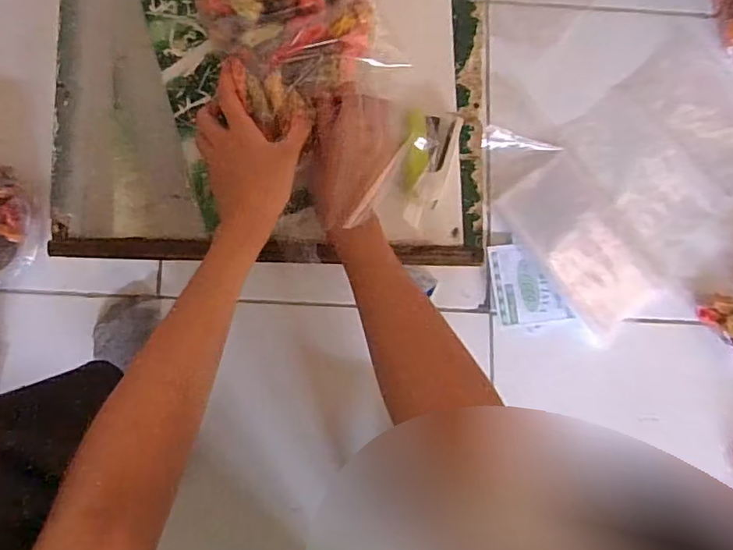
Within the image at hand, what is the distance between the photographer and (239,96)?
427 mm

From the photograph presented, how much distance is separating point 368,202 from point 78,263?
38.2 cm

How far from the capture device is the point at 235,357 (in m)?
0.63

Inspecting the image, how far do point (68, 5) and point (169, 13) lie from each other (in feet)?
0.31

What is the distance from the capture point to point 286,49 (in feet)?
1.44

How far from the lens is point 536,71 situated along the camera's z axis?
732 millimetres

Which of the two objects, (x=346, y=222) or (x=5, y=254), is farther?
(x=5, y=254)

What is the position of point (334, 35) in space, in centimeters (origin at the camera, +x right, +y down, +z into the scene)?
(-2.9, -20.6, 45.1)

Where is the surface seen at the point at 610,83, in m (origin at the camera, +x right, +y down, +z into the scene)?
(0.306, -0.252, 0.757)

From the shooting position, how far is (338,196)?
1.432ft

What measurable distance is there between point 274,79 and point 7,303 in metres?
0.42

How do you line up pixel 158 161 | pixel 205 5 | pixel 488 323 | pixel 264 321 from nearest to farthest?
pixel 205 5
pixel 158 161
pixel 264 321
pixel 488 323

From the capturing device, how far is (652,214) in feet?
2.50

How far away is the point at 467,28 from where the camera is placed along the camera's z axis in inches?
20.63

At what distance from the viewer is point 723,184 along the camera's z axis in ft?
2.54

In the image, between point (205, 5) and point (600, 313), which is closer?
point (205, 5)

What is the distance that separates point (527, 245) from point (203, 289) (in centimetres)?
47.8

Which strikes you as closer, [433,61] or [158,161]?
[158,161]

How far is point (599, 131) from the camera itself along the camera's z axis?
2.472 feet

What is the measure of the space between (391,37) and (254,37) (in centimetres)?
13.7

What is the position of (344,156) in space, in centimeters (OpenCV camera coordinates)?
(-2.1, -9.7, 44.0)

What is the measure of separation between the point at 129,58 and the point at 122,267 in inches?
10.43

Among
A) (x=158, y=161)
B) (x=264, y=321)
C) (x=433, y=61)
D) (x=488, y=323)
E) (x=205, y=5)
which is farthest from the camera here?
(x=488, y=323)
